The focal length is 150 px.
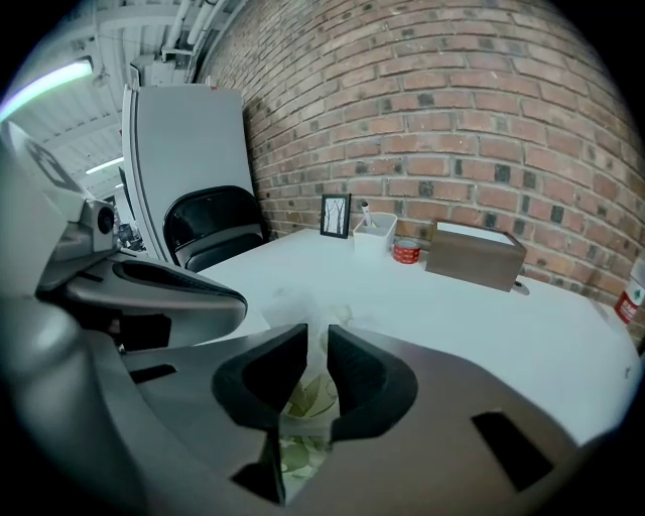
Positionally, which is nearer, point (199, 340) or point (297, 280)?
point (199, 340)

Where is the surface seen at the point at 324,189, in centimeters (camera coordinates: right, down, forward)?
(1.5, -23.7, 54.0)

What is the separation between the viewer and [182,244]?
1.571 ft

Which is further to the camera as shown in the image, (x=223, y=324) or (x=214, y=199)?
(x=214, y=199)

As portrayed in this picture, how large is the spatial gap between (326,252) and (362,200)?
20.8cm

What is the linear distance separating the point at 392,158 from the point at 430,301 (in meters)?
0.367

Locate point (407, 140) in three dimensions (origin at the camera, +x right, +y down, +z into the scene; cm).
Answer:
(22.6, -29.2, 30.6)

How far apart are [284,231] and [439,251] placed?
701 mm

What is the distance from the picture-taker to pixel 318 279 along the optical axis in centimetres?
32.3

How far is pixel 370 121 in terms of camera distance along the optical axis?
338 millimetres

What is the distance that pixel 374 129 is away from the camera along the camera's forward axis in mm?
343

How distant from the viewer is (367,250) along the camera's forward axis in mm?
376

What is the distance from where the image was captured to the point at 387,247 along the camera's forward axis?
370 mm

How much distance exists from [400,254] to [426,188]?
19.0cm

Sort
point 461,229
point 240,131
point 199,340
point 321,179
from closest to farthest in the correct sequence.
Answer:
point 199,340 → point 461,229 → point 321,179 → point 240,131

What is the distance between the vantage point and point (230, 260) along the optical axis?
44.9 centimetres

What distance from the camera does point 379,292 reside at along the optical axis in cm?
26.3

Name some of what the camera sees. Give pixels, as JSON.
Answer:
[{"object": "leaf-printed pack", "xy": [301, 403]}]
